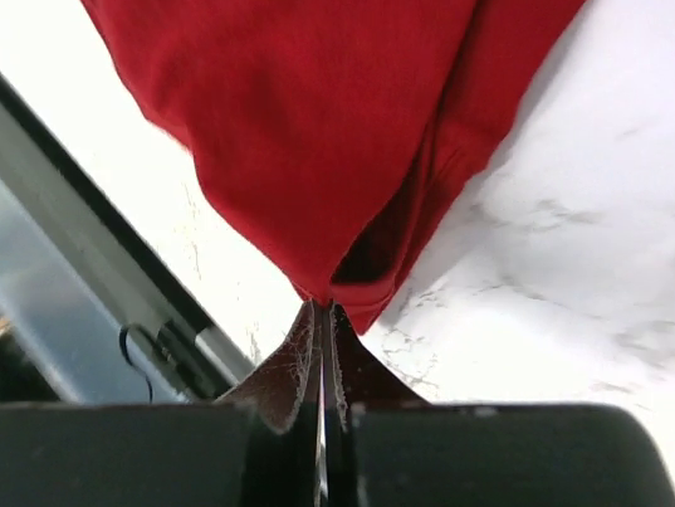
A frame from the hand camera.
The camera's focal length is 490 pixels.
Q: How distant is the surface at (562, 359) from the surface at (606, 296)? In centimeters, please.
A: 3.3
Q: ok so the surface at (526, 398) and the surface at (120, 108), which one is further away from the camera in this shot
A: surface at (120, 108)
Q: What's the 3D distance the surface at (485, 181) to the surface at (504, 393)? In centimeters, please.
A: 9.2
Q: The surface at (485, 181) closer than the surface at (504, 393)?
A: yes
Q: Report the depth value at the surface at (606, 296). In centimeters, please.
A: 15.6
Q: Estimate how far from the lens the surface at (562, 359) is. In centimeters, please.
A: 17.8
